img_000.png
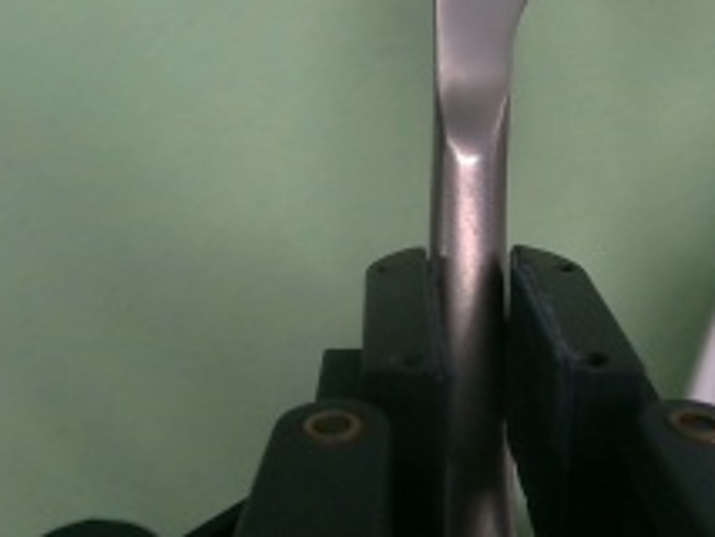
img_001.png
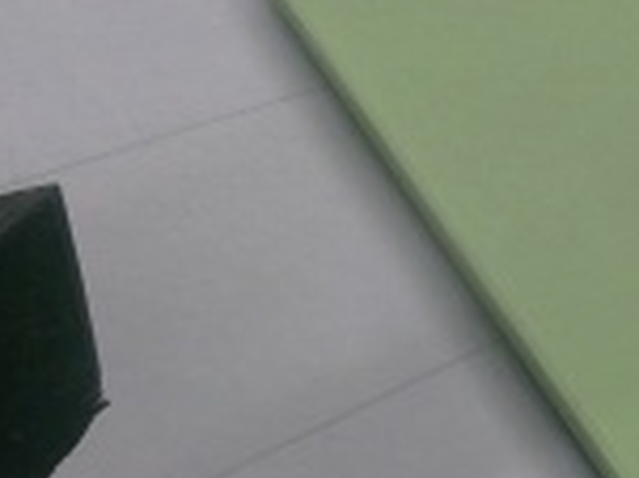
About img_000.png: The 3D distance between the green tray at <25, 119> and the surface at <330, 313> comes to 8.3 centimeters.
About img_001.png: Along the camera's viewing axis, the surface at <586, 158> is 25.6 centimeters out.
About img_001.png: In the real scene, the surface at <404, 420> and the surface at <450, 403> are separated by 1.2 centimeters, point to point.
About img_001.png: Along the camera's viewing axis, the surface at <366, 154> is 25.2 centimeters out.
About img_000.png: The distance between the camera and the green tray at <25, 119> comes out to 16.9 centimeters.
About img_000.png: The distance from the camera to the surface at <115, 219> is 16.3 centimeters.
